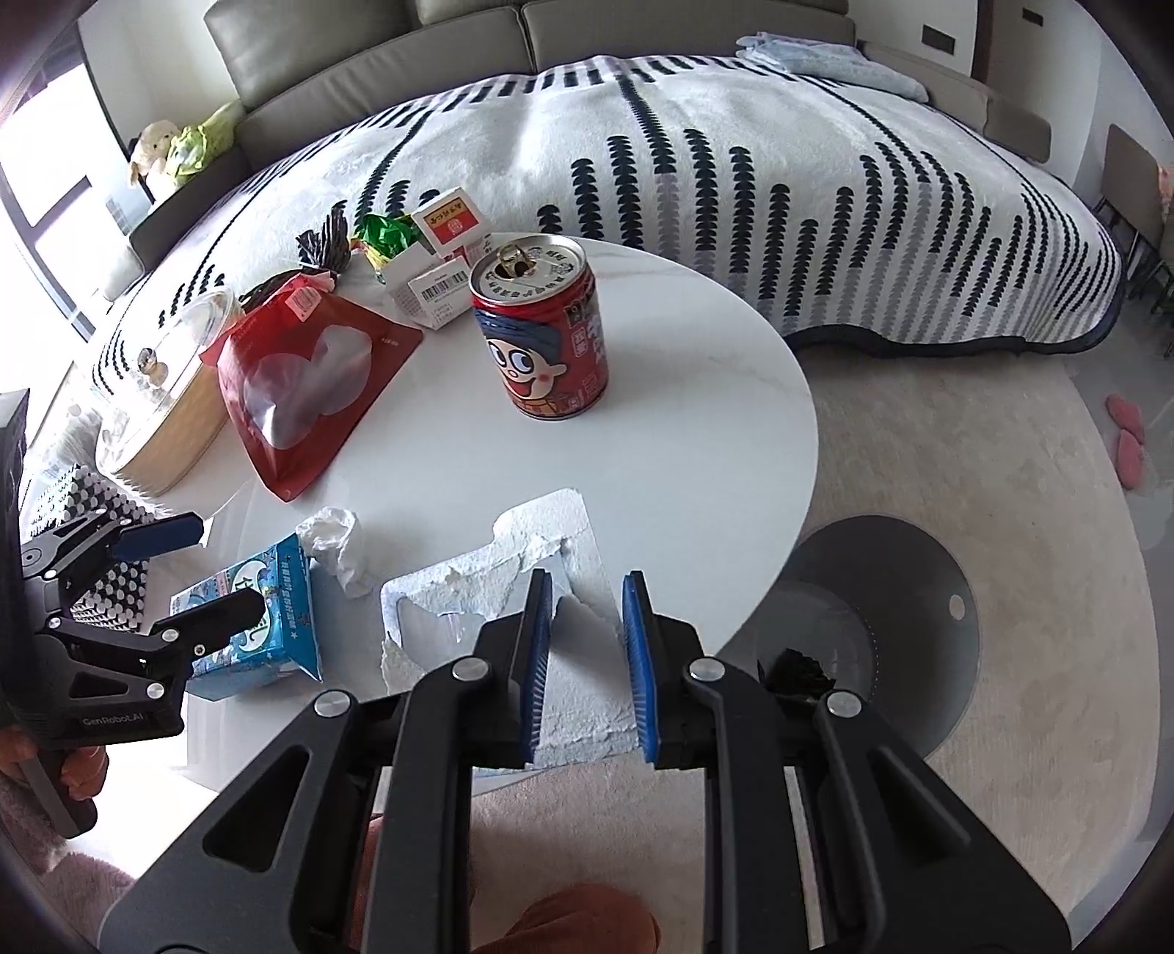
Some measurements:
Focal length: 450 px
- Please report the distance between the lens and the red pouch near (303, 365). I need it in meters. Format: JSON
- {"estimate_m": 0.266}
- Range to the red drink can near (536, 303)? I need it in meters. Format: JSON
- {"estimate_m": 0.193}
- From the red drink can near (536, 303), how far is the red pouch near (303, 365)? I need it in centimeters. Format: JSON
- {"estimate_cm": 19.0}
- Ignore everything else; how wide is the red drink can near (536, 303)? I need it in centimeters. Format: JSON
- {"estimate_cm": 5.8}
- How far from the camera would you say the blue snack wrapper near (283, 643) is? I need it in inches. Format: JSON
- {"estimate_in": 6.9}
